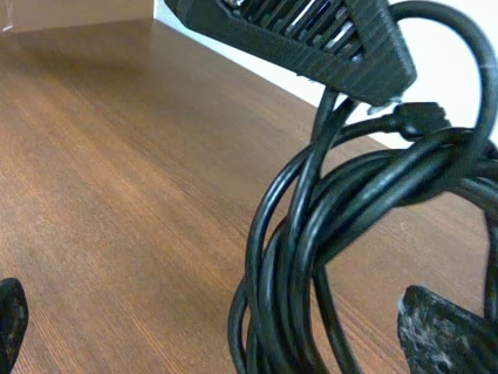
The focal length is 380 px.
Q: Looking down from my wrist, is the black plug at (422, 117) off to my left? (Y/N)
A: N
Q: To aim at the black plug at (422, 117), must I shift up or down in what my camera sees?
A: up
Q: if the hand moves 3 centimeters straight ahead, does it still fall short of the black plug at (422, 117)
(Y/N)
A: Y
